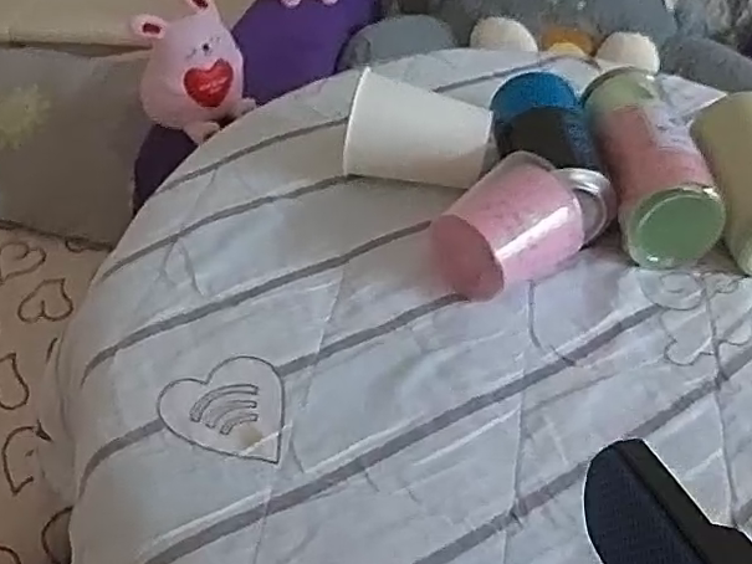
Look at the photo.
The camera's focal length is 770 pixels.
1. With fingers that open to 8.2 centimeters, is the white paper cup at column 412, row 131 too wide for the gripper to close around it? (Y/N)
N
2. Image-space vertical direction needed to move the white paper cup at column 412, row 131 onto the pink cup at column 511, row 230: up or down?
Down
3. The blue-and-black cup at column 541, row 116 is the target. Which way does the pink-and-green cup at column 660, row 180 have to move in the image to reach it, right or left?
Left
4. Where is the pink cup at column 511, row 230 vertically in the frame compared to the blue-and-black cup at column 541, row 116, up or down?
Down
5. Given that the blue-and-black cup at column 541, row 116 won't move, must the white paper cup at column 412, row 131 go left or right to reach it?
Right
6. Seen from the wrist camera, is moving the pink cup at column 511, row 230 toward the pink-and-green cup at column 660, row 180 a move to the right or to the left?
Right
